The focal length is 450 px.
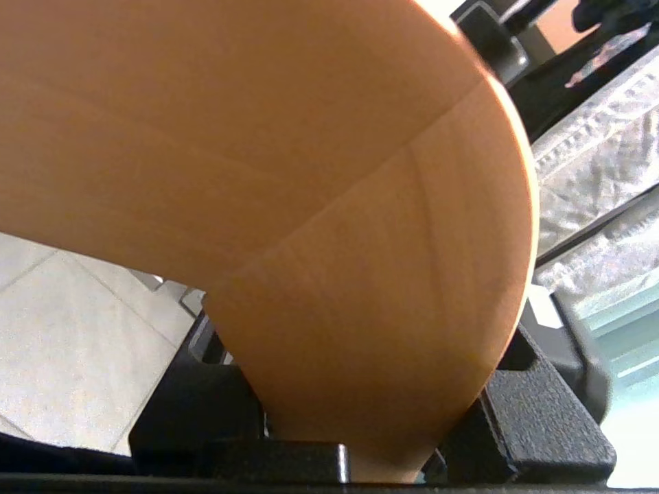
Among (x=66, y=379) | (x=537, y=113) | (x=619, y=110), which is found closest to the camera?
(x=619, y=110)

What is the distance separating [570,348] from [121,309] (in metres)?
1.833

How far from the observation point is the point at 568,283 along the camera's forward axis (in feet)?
2.896

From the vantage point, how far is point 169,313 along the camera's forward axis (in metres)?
1.980

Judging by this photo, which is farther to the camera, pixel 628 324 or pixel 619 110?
pixel 628 324

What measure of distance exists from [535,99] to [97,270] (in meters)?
1.650

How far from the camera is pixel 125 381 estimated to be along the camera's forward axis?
1.565m

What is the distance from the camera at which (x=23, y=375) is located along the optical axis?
1.325 m

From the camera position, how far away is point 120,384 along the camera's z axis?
5.062 ft

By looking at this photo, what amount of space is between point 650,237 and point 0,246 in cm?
186.8

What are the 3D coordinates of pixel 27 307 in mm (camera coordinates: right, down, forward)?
(-1015, 204, 1465)

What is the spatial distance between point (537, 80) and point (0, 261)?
1732 mm

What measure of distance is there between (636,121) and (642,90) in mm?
50

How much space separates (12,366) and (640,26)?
5.832 feet

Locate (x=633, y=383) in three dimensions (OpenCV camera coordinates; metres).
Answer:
(0.868, 0.392, 1.318)

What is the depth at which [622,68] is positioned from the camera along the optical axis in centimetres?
85.8

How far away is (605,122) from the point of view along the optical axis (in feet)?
2.528

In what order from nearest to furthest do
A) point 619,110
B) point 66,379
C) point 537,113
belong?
1. point 619,110
2. point 537,113
3. point 66,379

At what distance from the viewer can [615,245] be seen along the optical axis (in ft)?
2.824

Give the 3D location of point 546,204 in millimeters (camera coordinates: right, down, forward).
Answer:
(392, -78, 834)

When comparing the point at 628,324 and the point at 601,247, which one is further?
the point at 628,324

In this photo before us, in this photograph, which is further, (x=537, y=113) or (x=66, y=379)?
(x=66, y=379)

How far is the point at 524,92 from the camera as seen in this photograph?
1103 mm
